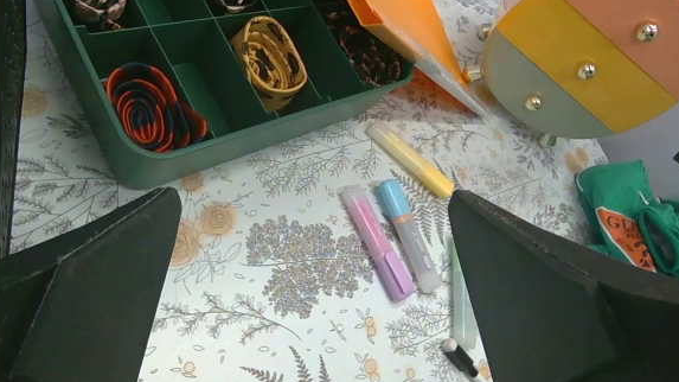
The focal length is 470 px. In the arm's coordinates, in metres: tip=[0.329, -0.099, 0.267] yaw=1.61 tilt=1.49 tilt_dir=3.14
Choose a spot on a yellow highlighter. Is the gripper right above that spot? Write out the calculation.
Yellow highlighter: at (412, 161)
Going straight down, the gripper lands at: (150, 339)
Offset right in the image ≈ 0.239 m
Offset up in the image ≈ 0.208 m
Image right, in the arm's axes = (cos(yaw), sin(yaw)) = (cos(1.61), sin(1.61)) = (-0.039, 0.999)
Image up, in the arm's axes = (-sin(yaw), cos(yaw)) = (-0.999, -0.039)
Move = offset right × image right + offset up × image up = 0.239 × (-0.039, 0.999) + 0.208 × (-0.999, -0.039) = (-0.217, 0.231) m
Target = tip + move = (0.329, -0.099) + (-0.217, 0.231) = (0.112, 0.132) m
Length of the move = √((-0.217)² + 0.231²) = 0.317 m
Lined up (within 0.02 m)? 0.317 ≥ 0.02, so no
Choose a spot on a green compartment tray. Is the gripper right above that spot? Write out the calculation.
Green compartment tray: at (178, 31)
Going straight down, the gripper lands at: (150, 339)
Offset right in the image ≈ -0.039 m, ignoring height (the point only appears right of the landing spot because of the viewpoint)
Offset up in the image ≈ 0.231 m
Image right, in the arm's axes = (cos(yaw), sin(yaw)) = (cos(1.61), sin(1.61)) = (-0.039, 0.999)
Image up, in the arm's axes = (-sin(yaw), cos(yaw)) = (-0.999, -0.039)
Move = offset right × image right + offset up × image up = -0.039 × (-0.039, 0.999) + 0.231 × (-0.999, -0.039) = (-0.229, -0.048) m
Target = tip + move = (0.329, -0.099) + (-0.229, -0.048) = (0.100, -0.147) m
Length of the move = √((-0.229)² + (-0.048)²) = 0.234 m
Lined up (within 0.02 m)? 0.234 ≥ 0.02, so no
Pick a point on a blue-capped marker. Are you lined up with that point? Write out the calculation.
Blue-capped marker: at (391, 192)
Going straight down, the gripper lands at: (150, 339)
Offset right in the image ≈ 0.205 m
Offset up in the image ≈ 0.160 m
Image right, in the arm's axes = (cos(yaw), sin(yaw)) = (cos(1.61), sin(1.61)) = (-0.039, 0.999)
Image up, in the arm's axes = (-sin(yaw), cos(yaw)) = (-0.999, -0.039)
Move = offset right × image right + offset up × image up = 0.205 × (-0.039, 0.999) + 0.160 × (-0.999, -0.039) = (-0.168, 0.199) m
Target = tip + move = (0.329, -0.099) + (-0.168, 0.199) = (0.161, 0.100) m
Length of the move = √((-0.168)² + 0.199²) = 0.260 m
Lined up (within 0.02 m)? 0.260 ≥ 0.02, so no
